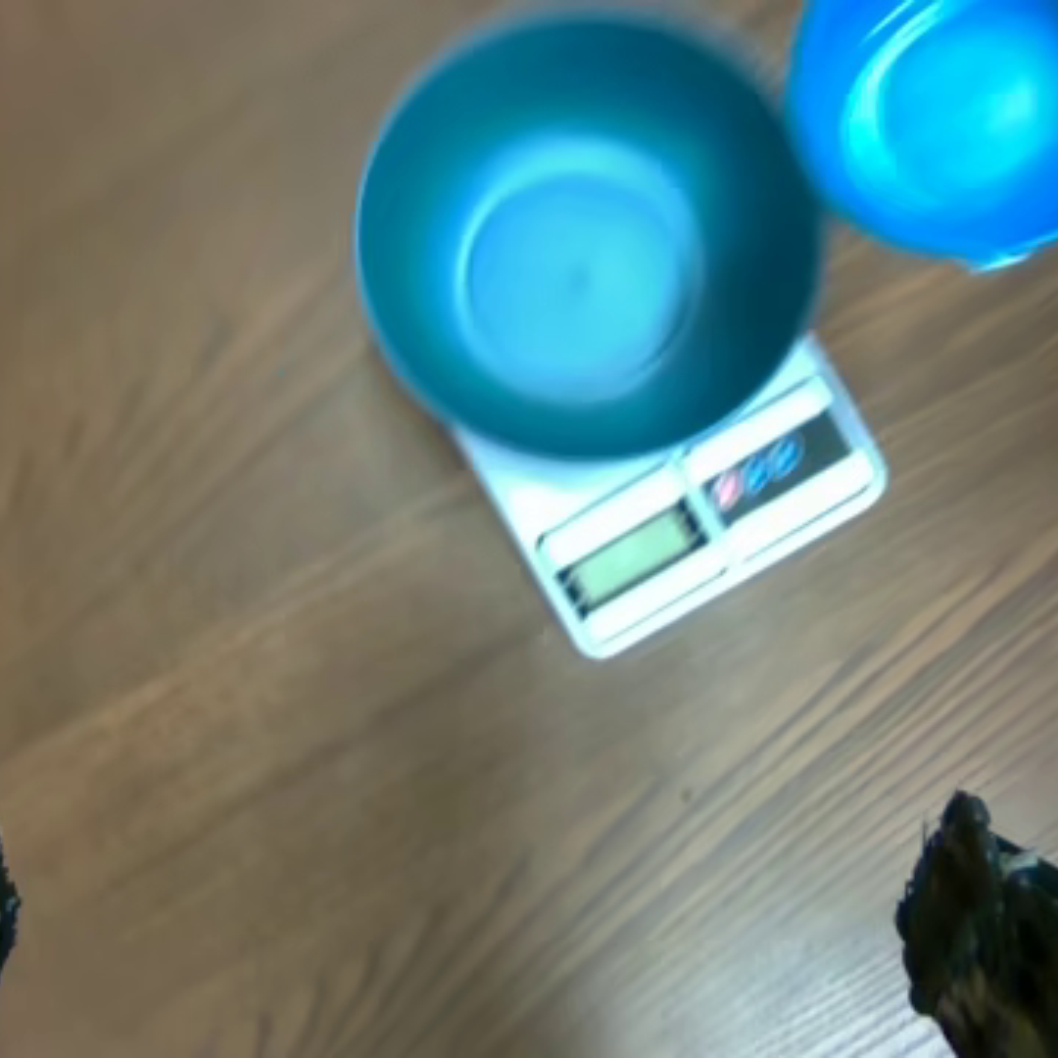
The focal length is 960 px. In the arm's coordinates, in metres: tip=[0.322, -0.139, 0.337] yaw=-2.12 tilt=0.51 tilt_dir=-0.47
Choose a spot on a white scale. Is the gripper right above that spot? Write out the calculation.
White scale: at (653, 530)
Going straight down, the gripper lands at: (508, 645)
Gap right in the image ~ 0.063 m
Gap up in the image ~ 0.052 m
Image right, in the arm's axes = (cos(yaw), sin(yaw)) = (cos(-2.12), sin(-2.12)) = (-0.522, -0.853)
Image up, in the arm's axes = (-sin(yaw), cos(yaw)) = (0.853, -0.522)
Move = gap right * image right + gap up * image up = 0.063 * (-0.522, -0.853) + 0.052 * (0.853, -0.522) = (0.011, -0.081) m
New position = tip + move = (0.322, -0.139) + (0.011, -0.081) = (0.333, -0.220) m
Distance to move = sqrt(0.011**2 + (-0.081)**2) = 0.082 m
Lined up (within 0.02 m)? 0.082 >= 0.02, so no
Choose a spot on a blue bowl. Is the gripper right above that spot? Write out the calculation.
Blue bowl: at (586, 210)
Going straight down, the gripper lands at: (508, 645)
Gap right in the image ~ 0.031 m
Gap up in the image ~ 0.184 m
Image right, in the arm's axes = (cos(yaw), sin(yaw)) = (cos(-2.12), sin(-2.12)) = (-0.522, -0.853)
Image up, in the arm's axes = (-sin(yaw), cos(yaw)) = (0.853, -0.522)
Move = gap right * image right + gap up * image up = 0.031 * (-0.522, -0.853) + 0.184 * (0.853, -0.522) = (0.141, -0.122) m
New position = tip + move = (0.322, -0.139) + (0.141, -0.122) = (0.463, -0.261) m
Distance to move = sqrt(0.141**2 + (-0.122)**2) = 0.186 m
Lined up (within 0.02 m)? 0.186 >= 0.02, so no
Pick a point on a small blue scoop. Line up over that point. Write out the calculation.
Small blue scoop: at (997, 116)
Going straight down, the gripper lands at: (508, 645)
Gap right in the image ~ 0.122 m
Gap up in the image ~ 0.144 m
Image right, in the arm's axes = (cos(yaw), sin(yaw)) = (cos(-2.12), sin(-2.12)) = (-0.522, -0.853)
Image up, in the arm's axes = (-sin(yaw), cos(yaw)) = (0.853, -0.522)
Move = gap right * image right + gap up * image up = 0.122 * (-0.522, -0.853) + 0.144 * (0.853, -0.522) = (0.059, -0.179) m
New position = tip + move = (0.322, -0.139) + (0.059, -0.179) = (0.381, -0.318) m
Distance to move = sqrt(0.059**2 + (-0.179)**2) = 0.188 m
Lined up already (within 0.02 m)? 0.188 >= 0.02, so no
